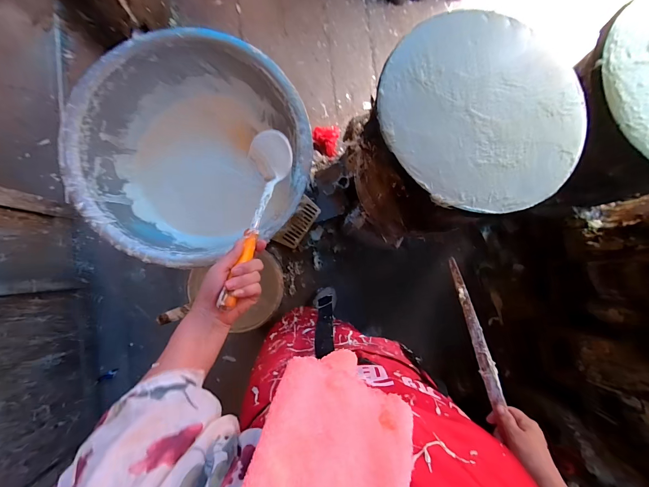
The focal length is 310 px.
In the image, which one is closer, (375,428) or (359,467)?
(359,467)

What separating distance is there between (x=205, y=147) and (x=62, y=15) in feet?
3.987

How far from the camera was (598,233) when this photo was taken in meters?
0.872

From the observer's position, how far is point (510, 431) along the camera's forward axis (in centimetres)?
48.1

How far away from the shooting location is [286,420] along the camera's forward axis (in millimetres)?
203

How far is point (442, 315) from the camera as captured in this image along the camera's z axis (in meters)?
1.380

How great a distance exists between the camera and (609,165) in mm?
623

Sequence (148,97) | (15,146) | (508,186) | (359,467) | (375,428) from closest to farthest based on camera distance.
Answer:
(359,467) → (375,428) → (508,186) → (148,97) → (15,146)

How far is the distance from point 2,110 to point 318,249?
60.13 inches

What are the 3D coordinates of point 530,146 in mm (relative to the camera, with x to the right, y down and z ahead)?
(358, -167, 529)

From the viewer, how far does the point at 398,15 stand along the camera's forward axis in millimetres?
1472

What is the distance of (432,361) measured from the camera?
54.31 inches

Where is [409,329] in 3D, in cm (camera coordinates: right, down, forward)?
(39.7, 40.4, 142.3)

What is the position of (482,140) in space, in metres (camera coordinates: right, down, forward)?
(0.271, -0.176, 0.526)

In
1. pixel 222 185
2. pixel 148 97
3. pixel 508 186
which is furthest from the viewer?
pixel 222 185

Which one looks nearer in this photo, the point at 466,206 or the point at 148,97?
the point at 466,206

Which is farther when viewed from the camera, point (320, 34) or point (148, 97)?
point (320, 34)

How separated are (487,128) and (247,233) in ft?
1.456

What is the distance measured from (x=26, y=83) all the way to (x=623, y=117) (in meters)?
2.132

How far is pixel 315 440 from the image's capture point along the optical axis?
0.194 meters

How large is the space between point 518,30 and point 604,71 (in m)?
0.172

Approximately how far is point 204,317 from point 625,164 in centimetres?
81.4

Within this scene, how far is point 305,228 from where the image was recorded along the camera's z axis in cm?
82.9
